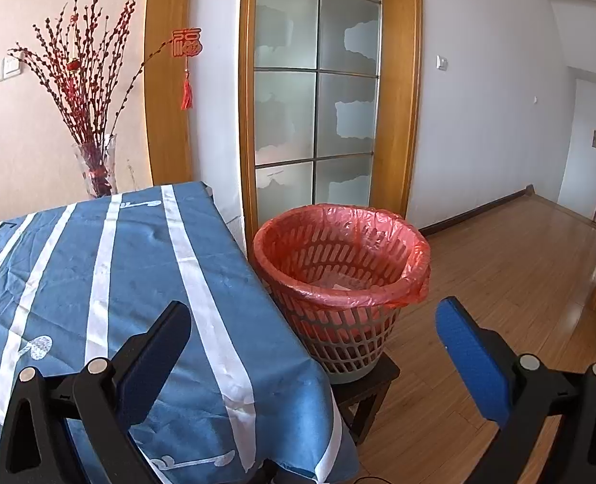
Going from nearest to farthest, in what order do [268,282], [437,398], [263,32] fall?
[268,282] < [437,398] < [263,32]

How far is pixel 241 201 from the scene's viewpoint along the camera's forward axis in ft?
4.035

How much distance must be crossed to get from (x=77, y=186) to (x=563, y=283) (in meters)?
2.768

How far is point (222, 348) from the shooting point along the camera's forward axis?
265 millimetres

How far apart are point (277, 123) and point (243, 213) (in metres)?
0.545

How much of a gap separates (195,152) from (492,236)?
218.5cm

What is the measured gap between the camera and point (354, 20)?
4.362 feet

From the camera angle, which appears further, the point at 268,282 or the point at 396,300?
the point at 268,282

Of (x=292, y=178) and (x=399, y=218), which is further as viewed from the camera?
(x=292, y=178)

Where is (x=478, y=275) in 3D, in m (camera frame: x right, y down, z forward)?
(1.119, 0.228, 1.587)

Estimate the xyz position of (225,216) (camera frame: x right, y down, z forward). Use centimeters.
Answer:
(-30.7, -10.7, 122.7)

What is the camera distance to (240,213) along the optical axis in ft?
4.112

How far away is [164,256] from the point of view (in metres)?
0.403

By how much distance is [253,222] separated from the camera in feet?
4.197

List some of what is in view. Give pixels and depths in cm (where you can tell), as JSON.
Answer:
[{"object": "bin", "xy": [341, 259], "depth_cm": 62.2}, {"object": "cloth-covered counter", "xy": [75, 289], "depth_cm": 31.5}, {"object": "small stool", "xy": [369, 389], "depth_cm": 52.4}, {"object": "glazed door", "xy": [316, 96], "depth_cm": 146.8}, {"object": "wastebasket", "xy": [341, 284]}]

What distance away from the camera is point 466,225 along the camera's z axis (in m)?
2.167

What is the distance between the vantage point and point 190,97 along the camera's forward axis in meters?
0.538

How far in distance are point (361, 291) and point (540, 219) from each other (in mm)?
3121
